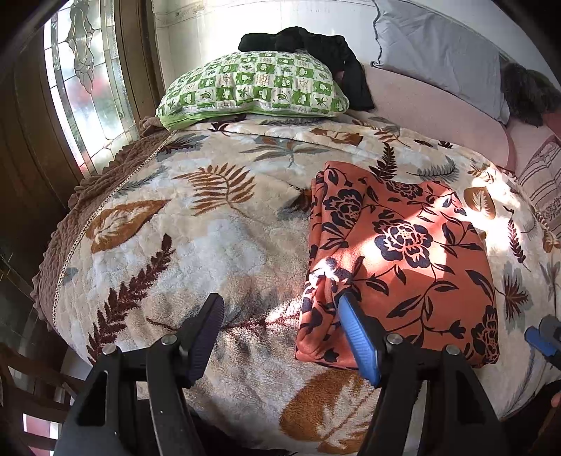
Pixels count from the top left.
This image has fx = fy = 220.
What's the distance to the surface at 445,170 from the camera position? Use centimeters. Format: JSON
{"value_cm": 40.6}
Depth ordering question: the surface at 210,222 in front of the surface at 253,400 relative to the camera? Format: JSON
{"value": false}
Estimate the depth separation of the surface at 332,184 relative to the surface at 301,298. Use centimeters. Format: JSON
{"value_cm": 3.9}
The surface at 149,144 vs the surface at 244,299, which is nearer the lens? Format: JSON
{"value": "surface at 244,299"}
